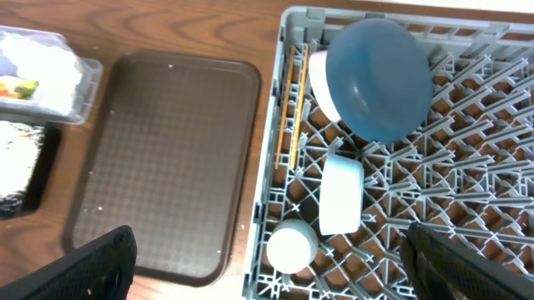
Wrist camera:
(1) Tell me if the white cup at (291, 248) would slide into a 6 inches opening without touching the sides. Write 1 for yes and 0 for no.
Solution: 1
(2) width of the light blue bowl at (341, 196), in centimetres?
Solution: around 6 centimetres
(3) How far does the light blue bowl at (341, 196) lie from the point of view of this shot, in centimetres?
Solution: around 35 centimetres
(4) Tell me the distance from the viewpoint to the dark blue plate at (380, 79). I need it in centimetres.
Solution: around 37 centimetres
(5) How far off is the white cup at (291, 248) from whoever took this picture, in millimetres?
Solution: around 360 millimetres
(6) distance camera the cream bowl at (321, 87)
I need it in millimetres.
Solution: around 393 millimetres
